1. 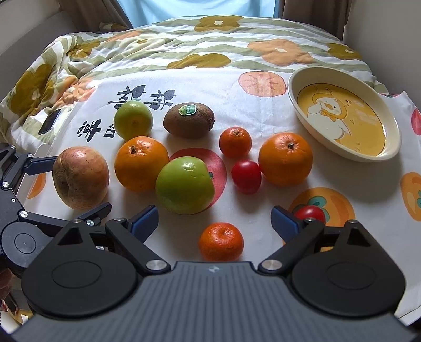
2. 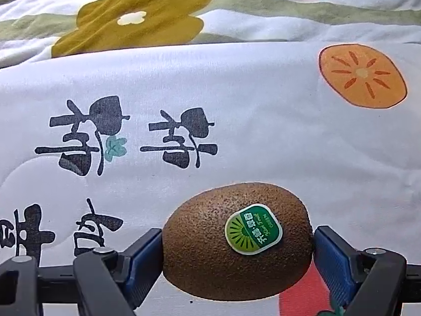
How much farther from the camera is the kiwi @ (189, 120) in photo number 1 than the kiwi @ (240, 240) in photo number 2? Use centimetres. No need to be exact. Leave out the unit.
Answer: 9
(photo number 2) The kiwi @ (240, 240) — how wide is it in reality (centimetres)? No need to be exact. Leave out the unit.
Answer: 6
